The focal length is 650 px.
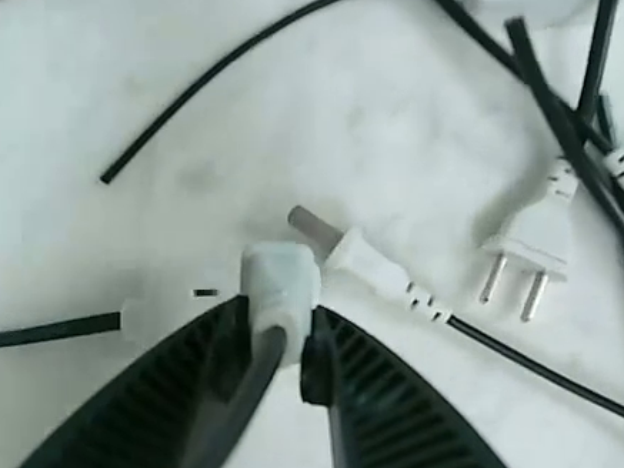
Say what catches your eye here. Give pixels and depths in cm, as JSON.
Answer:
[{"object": "loose two-prong plug", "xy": [526, 241], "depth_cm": 18.8}]

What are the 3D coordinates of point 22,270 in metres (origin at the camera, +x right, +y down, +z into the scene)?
(-0.088, 0.011, 0.193)

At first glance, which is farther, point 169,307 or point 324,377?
point 169,307

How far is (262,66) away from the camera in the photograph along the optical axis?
21.2cm

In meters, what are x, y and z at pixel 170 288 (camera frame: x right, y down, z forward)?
(-0.043, 0.017, 0.194)

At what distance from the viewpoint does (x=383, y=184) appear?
203 millimetres

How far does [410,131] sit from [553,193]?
4.6cm

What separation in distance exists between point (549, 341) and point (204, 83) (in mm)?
132

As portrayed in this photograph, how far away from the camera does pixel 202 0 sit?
8.55 inches

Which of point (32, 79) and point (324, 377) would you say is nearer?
point (324, 377)

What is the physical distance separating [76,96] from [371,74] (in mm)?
96

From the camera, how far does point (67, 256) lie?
195mm

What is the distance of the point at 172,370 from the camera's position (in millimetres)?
108

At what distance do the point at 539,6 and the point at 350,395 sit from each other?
15.2 centimetres

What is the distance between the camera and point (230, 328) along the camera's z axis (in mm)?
119

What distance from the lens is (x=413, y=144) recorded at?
206mm

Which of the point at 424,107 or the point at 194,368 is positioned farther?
the point at 424,107

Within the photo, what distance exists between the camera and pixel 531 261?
0.622ft
